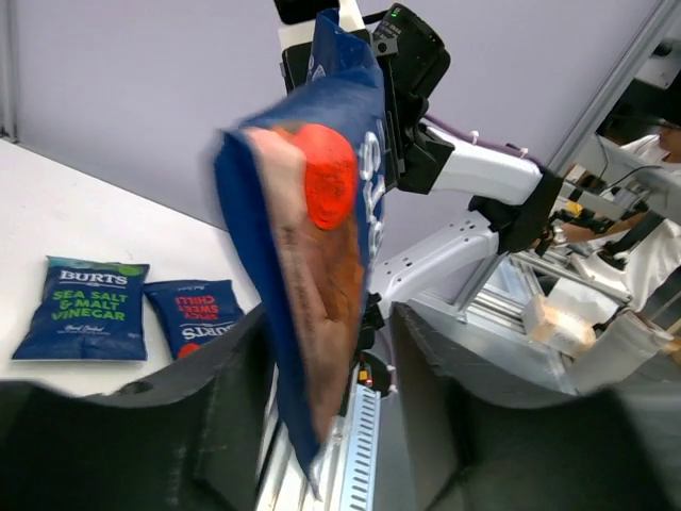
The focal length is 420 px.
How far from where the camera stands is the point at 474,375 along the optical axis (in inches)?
3.22

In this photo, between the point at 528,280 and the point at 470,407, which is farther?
the point at 528,280

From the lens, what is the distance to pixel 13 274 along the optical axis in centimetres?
55.6

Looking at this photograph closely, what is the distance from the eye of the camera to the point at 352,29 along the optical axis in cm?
27.2

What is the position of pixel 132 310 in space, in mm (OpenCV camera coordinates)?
(-277, 67, 545)

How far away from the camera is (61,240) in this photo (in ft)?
2.10

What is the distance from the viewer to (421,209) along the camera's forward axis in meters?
0.84

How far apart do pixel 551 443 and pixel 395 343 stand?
100 mm

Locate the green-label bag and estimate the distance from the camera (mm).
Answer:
(84, 309), 514 mm

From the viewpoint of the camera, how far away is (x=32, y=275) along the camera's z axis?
0.57 metres

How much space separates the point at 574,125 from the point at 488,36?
8.57 inches

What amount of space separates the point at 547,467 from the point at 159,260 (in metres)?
0.72

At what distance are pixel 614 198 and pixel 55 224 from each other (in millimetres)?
1089

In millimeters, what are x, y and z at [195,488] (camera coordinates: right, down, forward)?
(-24, 38, 68)

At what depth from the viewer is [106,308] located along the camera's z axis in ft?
1.74

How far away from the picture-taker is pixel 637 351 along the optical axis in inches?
30.10

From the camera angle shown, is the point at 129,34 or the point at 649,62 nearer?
the point at 129,34

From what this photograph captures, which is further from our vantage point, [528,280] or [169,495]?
[528,280]
